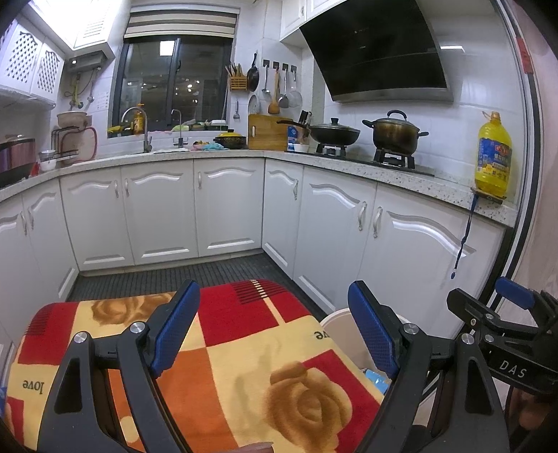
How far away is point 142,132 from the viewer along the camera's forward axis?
1424 millimetres

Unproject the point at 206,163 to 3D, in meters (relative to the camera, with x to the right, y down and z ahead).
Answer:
(-0.444, -0.386, 1.266)

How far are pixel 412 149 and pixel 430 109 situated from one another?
37.7 centimetres

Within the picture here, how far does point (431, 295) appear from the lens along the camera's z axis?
51.9 cm

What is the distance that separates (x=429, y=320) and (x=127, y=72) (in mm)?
2571

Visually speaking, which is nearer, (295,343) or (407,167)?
(295,343)

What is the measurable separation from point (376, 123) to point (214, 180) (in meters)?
0.981

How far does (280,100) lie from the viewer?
1574 millimetres

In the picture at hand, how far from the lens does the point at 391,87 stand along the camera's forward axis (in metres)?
0.947

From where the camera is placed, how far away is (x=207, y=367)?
25.0 centimetres

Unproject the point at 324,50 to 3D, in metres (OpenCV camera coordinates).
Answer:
(0.308, -1.182, 1.115)

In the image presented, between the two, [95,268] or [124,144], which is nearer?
[95,268]

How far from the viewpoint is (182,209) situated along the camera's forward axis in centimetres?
129.2

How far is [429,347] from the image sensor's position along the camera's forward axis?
2.44 inches

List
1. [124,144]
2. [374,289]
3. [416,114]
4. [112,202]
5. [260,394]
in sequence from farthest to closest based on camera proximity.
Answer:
[124,144] > [112,202] > [416,114] > [374,289] > [260,394]

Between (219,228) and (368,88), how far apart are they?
1.333m

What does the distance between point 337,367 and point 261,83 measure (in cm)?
184.4

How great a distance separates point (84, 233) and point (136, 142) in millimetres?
841

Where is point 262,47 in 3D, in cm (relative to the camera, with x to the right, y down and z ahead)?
(-12.9, -148.3, 138.6)

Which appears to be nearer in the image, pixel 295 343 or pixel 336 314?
pixel 295 343

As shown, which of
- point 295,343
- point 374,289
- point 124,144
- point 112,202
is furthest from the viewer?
point 124,144

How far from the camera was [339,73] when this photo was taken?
1.178 m

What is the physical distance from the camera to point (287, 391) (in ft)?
0.741
